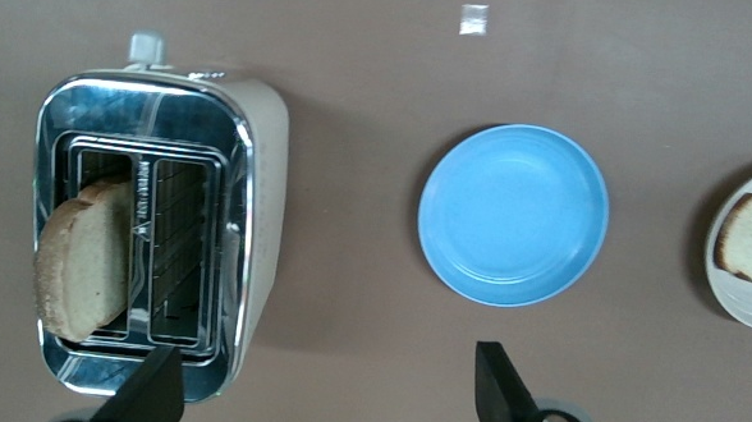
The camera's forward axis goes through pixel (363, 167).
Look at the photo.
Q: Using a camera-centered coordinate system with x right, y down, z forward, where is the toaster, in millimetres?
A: [-110, -21, 332]
